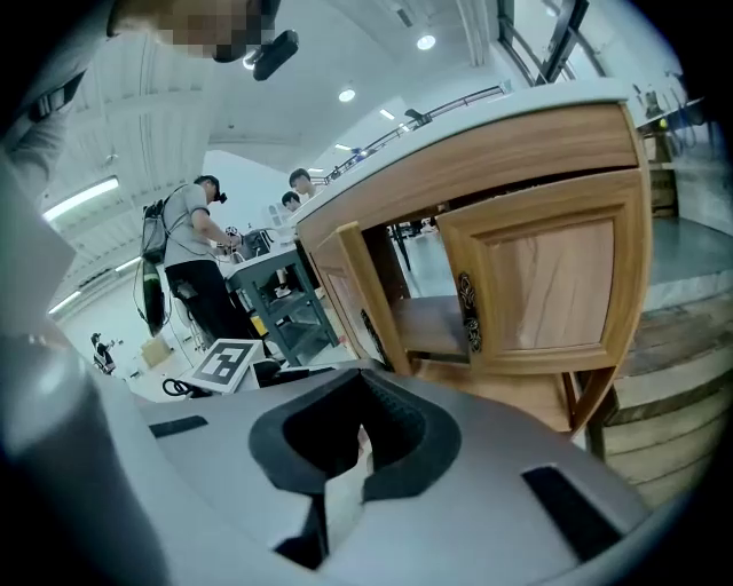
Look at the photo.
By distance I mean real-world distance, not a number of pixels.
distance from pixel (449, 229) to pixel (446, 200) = 4 cm.
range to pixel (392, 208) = 23 cm.
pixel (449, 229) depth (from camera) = 20 cm.
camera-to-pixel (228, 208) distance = 266 cm.
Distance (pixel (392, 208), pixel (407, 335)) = 29 cm.
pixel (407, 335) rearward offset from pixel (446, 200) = 21 cm.
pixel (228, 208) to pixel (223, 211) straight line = 14 cm.
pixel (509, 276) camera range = 18 cm.
